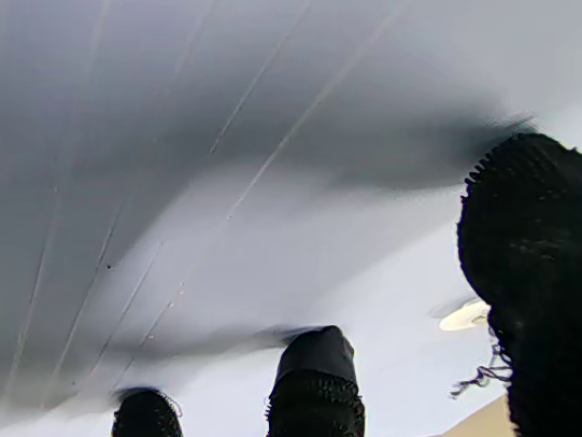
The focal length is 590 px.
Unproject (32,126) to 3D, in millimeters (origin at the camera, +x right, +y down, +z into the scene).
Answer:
(-34, -12, 73)

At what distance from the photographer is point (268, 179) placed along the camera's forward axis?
0.098 m

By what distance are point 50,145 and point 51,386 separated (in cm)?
8.9

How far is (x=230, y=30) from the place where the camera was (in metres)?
0.071

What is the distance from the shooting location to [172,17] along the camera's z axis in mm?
67

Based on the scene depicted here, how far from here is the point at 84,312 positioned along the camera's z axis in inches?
4.56

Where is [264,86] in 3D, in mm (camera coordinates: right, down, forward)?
(-4, -18, 81)

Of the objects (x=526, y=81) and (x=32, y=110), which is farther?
(x=526, y=81)

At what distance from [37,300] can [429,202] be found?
0.250 ft

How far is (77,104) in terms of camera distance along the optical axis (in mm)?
73

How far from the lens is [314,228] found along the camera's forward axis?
0.115m

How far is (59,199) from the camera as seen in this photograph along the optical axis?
0.284 feet

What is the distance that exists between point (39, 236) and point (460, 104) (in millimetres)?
69

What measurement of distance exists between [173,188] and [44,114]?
2.6cm

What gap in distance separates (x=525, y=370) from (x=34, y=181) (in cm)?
6.6

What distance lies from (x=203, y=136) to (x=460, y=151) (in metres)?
0.045

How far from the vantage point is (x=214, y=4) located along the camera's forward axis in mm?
67

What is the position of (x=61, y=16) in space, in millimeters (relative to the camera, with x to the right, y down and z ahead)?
(-25, -23, 62)

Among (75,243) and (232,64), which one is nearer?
(232,64)

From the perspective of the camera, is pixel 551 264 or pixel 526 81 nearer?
pixel 551 264

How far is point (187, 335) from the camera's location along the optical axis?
0.137 meters
